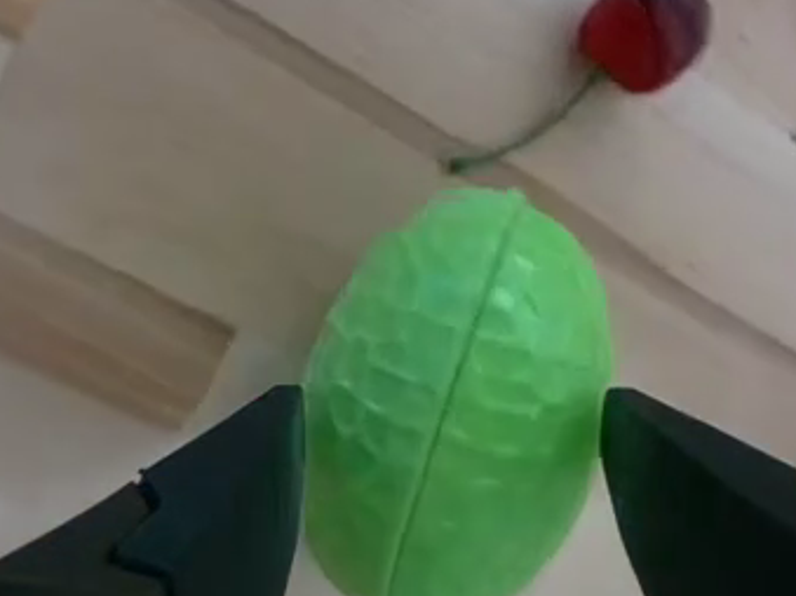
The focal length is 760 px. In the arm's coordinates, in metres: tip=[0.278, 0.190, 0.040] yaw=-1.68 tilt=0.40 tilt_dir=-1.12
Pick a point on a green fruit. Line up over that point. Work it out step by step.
Green fruit: at (456, 439)
Going straight down, the gripper lands at: (457, 418)
Gap right in the picture ≈ -0.003 m
Gap up in the picture ≈ -0.001 m
Picture right, in the arm's axes = (cos(yaw), sin(yaw)) = (cos(-1.68), sin(-1.68)) = (-0.109, -0.994)
Picture up, in the arm's axes = (-sin(yaw), cos(yaw)) = (0.994, -0.109)
Move = gap right · picture right + gap up · picture up = -0.003 · (-0.109, -0.994) + (-0.001) · (0.994, -0.109) = (-0.001, 0.003) m
Target = tip + move = (0.278, 0.190) + (-0.001, 0.003) = (0.277, 0.193) m
Length of the move = √((-0.001)² + 0.003²) = 0.003 m
Lined up before the move (within 0.02 m)? 0.003 < 0.02, so yes
